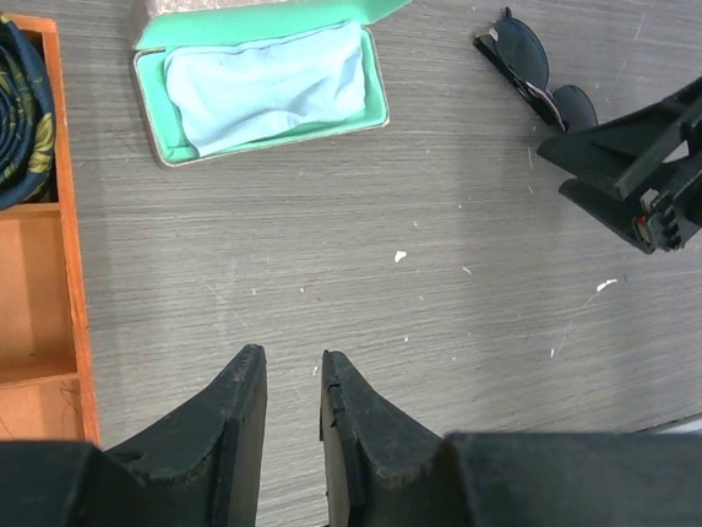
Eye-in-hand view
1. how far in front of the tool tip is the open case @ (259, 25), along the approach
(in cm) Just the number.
21.7
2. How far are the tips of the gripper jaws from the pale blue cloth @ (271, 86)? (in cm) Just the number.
24.0
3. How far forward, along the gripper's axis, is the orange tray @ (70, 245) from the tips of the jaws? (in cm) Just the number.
10.1
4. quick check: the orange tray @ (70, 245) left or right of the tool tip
left
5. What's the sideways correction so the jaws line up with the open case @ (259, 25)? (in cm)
left: 2.0
